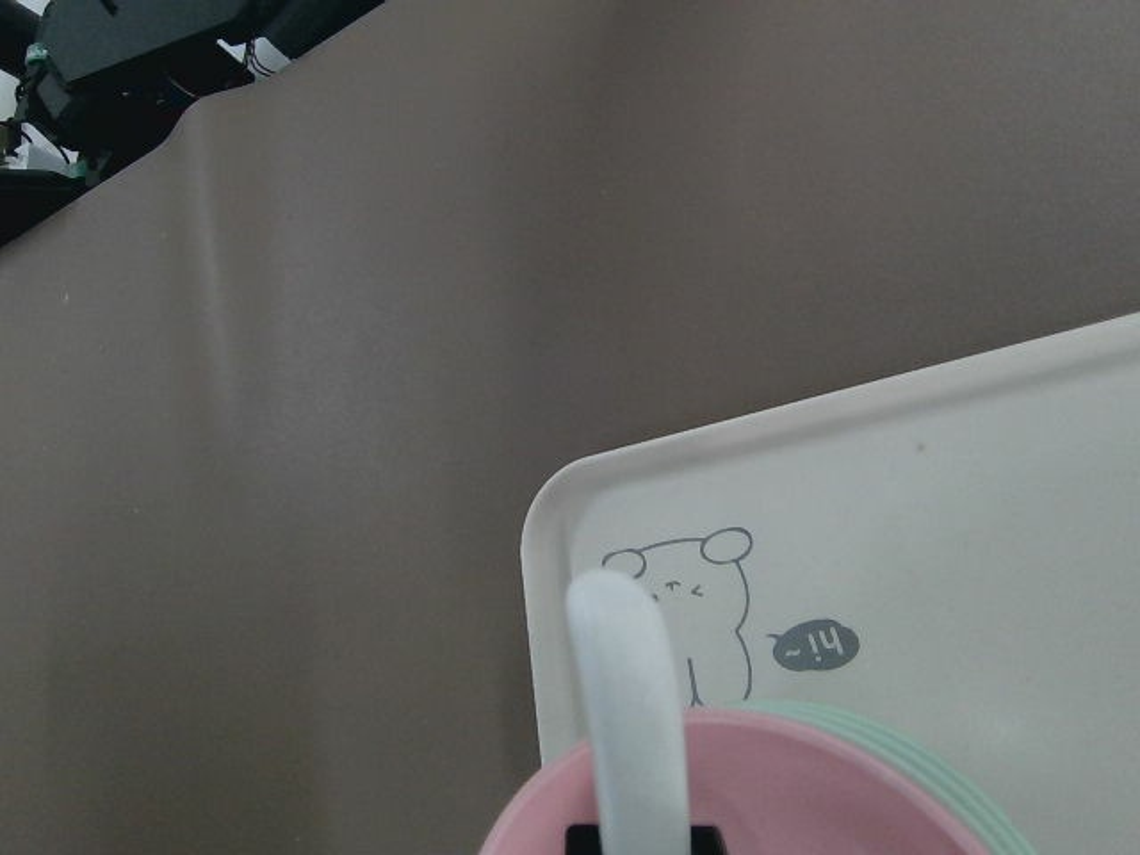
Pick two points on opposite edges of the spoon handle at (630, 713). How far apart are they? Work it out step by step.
Real size ≈ 2.4 cm
Edge pixels: (587, 720), (680, 706)
Size in the image = √((680 - 587)² + (720 - 706)²) = 94 px
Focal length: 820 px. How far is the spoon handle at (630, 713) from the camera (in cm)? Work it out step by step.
Depth = focal length · real size / size in the image = 820 · 2.4 / 94 = 20.9 cm
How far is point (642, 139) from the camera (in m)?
0.35
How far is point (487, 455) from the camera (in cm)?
35.8
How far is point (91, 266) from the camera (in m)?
0.55
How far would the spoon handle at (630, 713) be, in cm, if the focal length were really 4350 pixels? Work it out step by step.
Depth = focal length · real size / size in the image = 4350 · 2.4 / 94 = 111.1 cm
